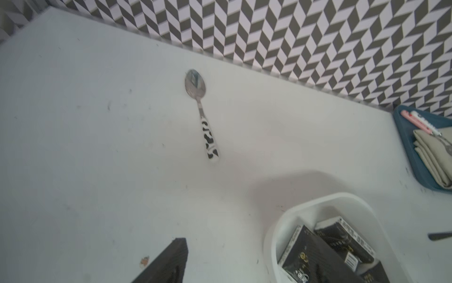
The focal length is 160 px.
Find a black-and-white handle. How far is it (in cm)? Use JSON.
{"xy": [209, 139], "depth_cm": 27.9}
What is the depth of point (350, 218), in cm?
25.1
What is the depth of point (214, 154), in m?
0.272
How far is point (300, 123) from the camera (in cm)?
35.0
